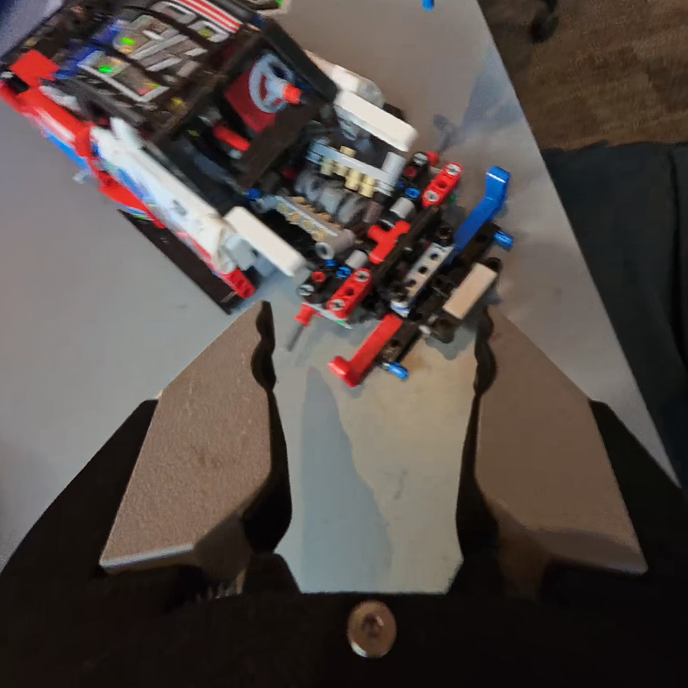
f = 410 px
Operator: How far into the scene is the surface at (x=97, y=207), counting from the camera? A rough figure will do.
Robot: It's 26 centimeters away.
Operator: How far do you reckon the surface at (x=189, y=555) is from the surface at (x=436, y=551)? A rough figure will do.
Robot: Around 12 centimeters.
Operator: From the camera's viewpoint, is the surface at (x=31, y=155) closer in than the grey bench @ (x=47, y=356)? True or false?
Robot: false
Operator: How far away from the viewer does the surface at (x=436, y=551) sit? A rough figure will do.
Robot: It's about 16 centimeters away.
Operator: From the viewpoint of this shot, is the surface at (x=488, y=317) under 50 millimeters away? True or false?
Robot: false
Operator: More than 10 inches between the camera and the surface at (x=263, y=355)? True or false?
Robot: false
